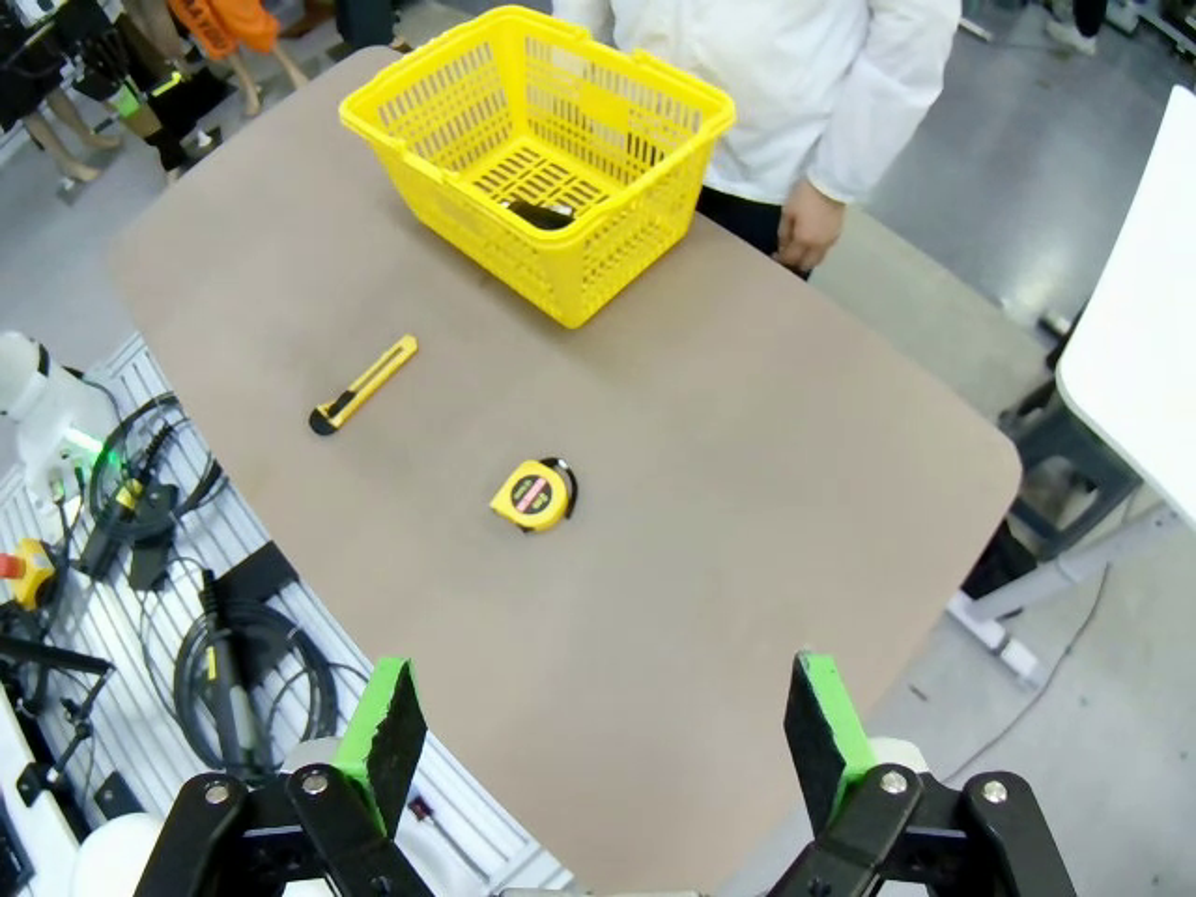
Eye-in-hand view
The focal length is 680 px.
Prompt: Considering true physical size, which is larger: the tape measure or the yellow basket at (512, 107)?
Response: the yellow basket

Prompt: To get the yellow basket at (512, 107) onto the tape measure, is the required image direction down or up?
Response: down

